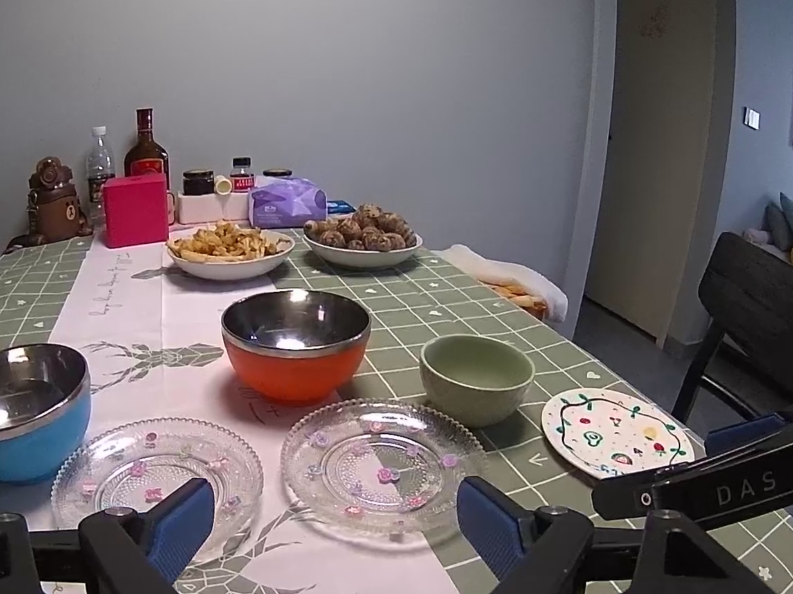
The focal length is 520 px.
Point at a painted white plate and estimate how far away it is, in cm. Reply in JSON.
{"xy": [610, 433], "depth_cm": 40.7}
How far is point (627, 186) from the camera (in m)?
2.300
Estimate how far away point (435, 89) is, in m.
1.181
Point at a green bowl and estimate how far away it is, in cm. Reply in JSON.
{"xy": [468, 362], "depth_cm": 45.9}
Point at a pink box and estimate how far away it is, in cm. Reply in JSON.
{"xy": [133, 202], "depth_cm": 84.8}
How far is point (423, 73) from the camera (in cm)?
115.0
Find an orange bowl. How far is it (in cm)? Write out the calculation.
Pixel: (311, 359)
Endpoints: (225, 347), (365, 347)
Size in pixels = 365 − 225 = 140 px
Actual size ≈ 11.2 cm
Distance = focal length × actual size / size in pixels = 520 × 11.2 / 140 = 41.6 cm
